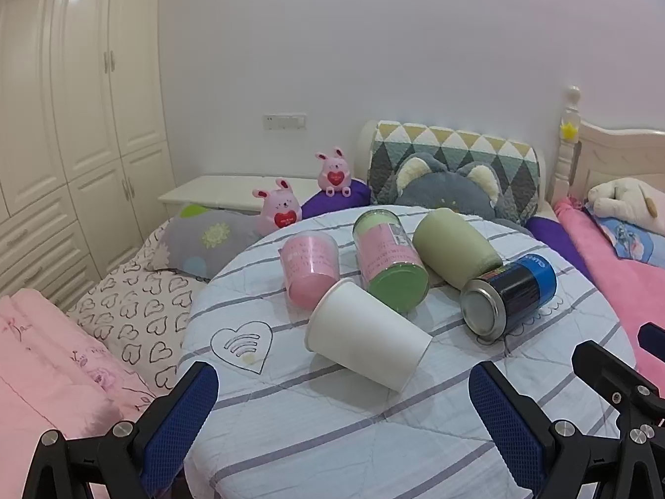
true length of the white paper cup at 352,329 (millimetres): 87
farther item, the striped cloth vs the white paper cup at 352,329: white paper cup
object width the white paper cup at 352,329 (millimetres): 58
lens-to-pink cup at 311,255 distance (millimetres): 313
